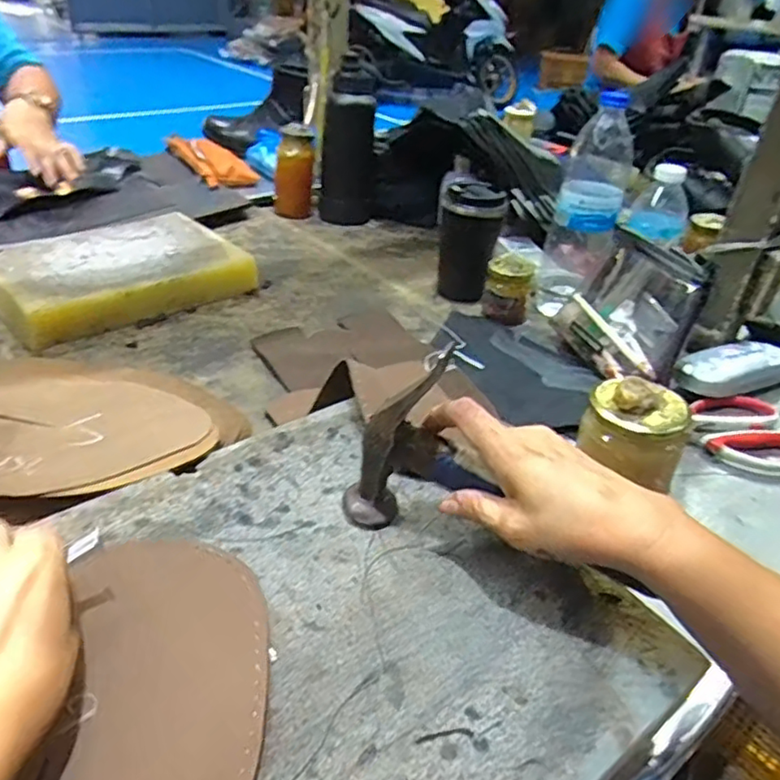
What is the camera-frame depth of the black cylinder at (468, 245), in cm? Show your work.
Edges: (479, 180), (450, 301)
Actual size parallel to the image plane ≈ 16.7 cm
Size in pixels = √((479 − 450)² + (301 − 180)²) = 124 px
Focal length ≈ 630 px
Depth = focal length × actual size ÷ size in pixels = 630 × 16.7 ÷ 124 = 84.8 cm
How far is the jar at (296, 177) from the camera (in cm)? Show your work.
Edges: (297, 123), (290, 219)
Actual size parallel to the image plane ≈ 16.3 cm
Size in pixels = √((297 − 290)² + (219 − 123)²) = 96 px
Depth = focal length × actual size ÷ size in pixels = 630 × 16.3 ÷ 96 = 107.0 cm
